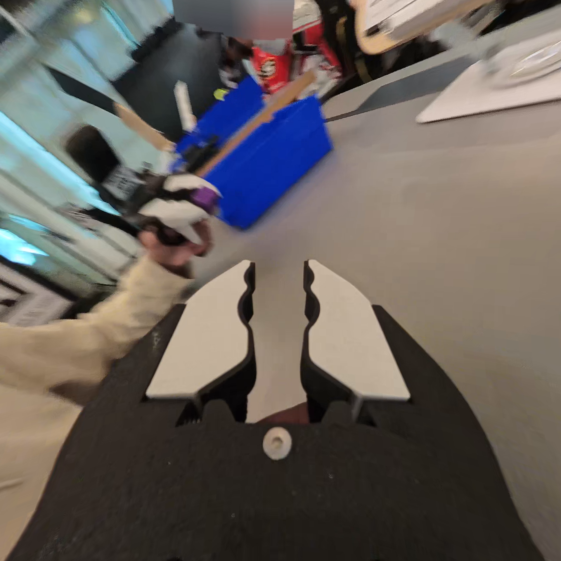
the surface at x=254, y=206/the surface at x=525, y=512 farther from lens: surface at x=254, y=206
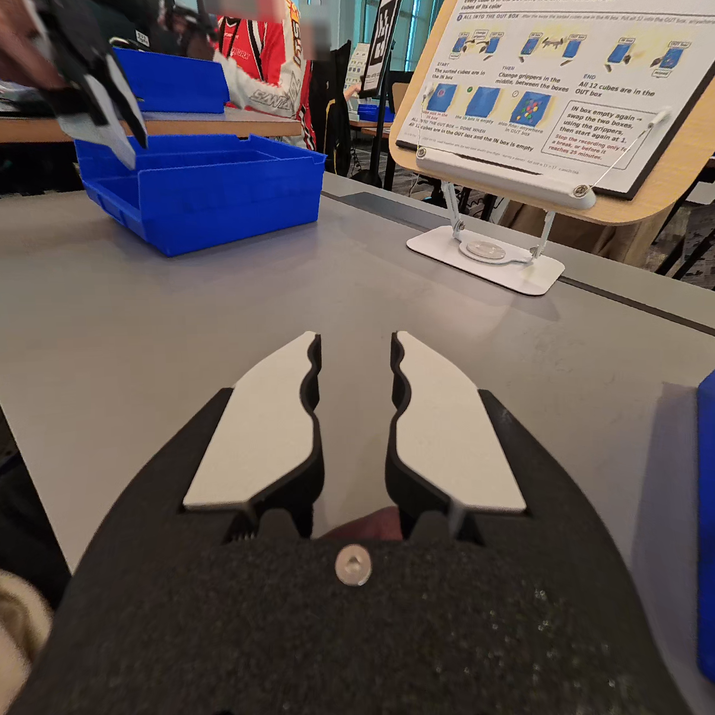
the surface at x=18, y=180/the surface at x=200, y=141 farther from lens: surface at x=18, y=180
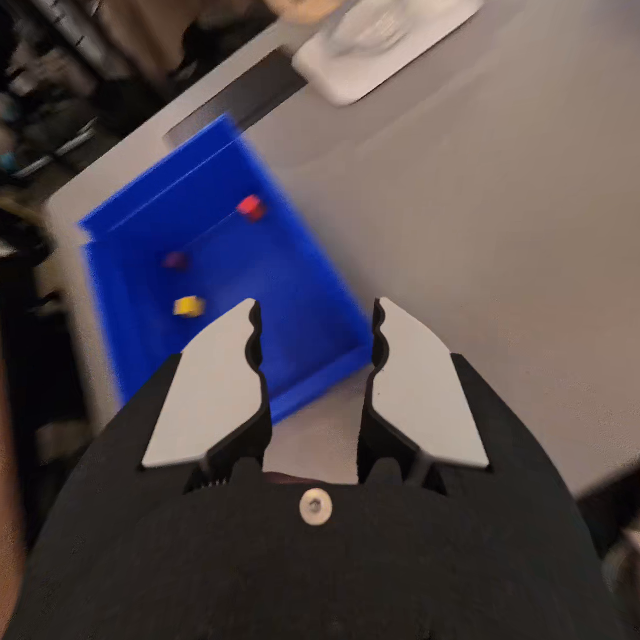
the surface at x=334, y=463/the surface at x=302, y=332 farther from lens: surface at x=302, y=332
